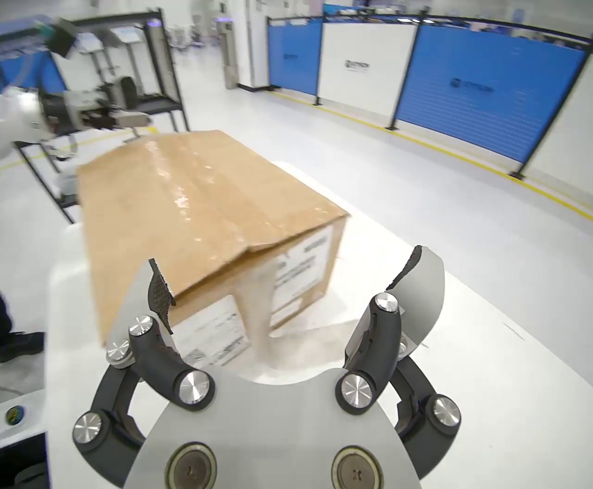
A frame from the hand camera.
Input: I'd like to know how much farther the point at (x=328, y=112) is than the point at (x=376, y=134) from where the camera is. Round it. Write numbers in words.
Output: sixty-one centimetres
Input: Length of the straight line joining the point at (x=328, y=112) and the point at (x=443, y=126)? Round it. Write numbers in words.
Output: one hundred fifty-seven centimetres
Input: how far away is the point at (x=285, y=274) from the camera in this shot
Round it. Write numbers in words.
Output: twenty-four centimetres
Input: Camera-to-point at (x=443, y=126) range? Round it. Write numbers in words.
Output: two hundred thirty-one centimetres
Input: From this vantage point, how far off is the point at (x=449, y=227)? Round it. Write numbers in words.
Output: one hundred forty-three centimetres
